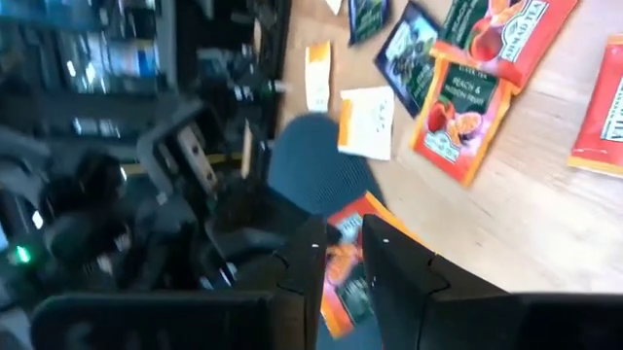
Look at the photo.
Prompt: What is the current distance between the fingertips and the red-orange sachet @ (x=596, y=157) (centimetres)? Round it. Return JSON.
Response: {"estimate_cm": 14}

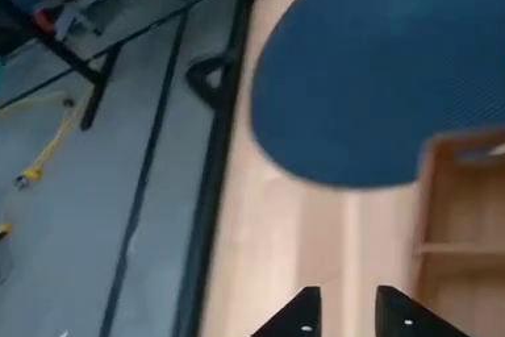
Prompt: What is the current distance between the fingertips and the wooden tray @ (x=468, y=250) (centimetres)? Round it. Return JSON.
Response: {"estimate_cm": 18}

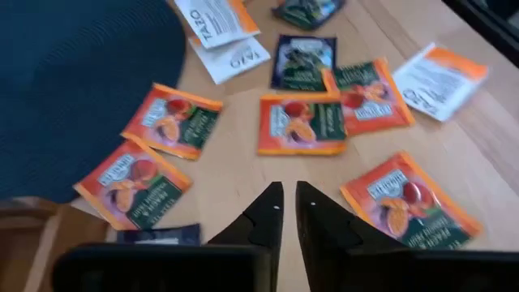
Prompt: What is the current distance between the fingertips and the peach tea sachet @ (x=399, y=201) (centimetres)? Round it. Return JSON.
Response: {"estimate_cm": 13}

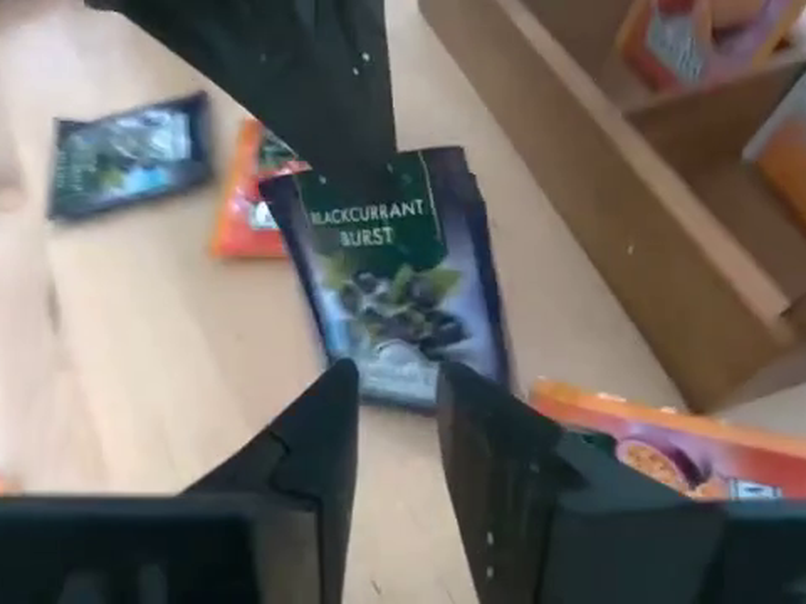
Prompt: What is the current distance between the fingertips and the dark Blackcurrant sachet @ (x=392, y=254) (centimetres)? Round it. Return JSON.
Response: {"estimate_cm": 4}

